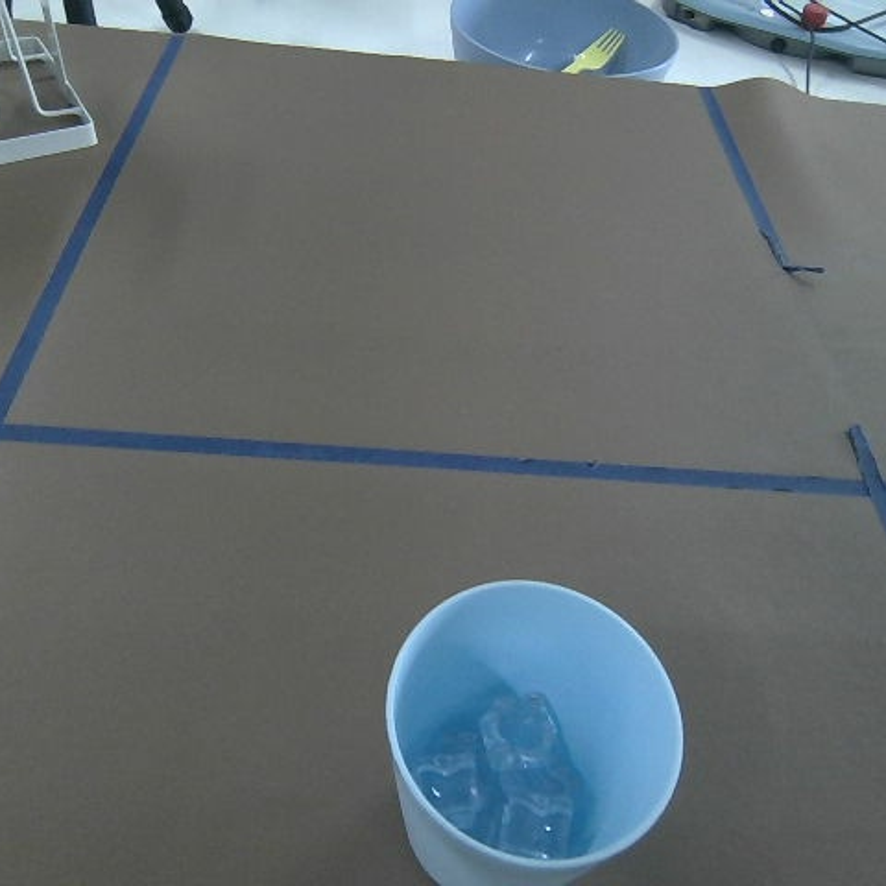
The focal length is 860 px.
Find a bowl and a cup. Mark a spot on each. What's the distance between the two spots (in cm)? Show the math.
Bowl: pixel (539, 35), depth ~ 79.9 cm
Cup: pixel (502, 635), depth ~ 25.8 cm
Gap in the image plane ~ 44.6 cm
Depth gap = 79.9 - 25.8 = 54.1 cm
Straight-line distance = sqrt(gap in the image plane**2 + depth gap**2) = sqrt(44.6**2 + 54.1**2) = 70.1 cm
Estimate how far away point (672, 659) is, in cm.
33.0
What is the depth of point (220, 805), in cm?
27.9
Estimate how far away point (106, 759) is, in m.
0.286
